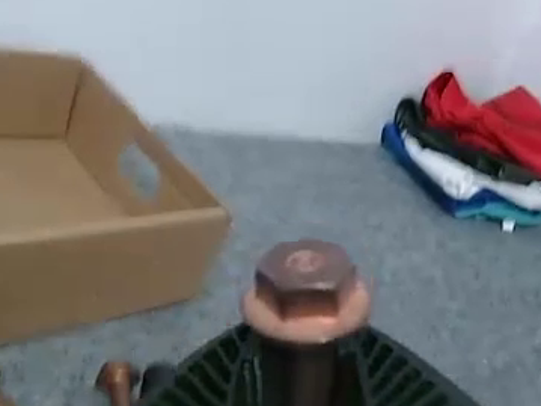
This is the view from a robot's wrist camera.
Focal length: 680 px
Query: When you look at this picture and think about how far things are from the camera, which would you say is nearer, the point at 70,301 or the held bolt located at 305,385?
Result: held bolt located at 305,385
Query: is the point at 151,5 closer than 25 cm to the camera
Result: nope
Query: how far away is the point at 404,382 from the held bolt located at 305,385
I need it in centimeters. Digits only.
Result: 2.1
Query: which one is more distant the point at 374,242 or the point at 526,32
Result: point at 526,32
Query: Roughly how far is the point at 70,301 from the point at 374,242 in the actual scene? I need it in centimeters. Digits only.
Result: 29.3
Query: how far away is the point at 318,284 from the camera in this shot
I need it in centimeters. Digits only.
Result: 10.9
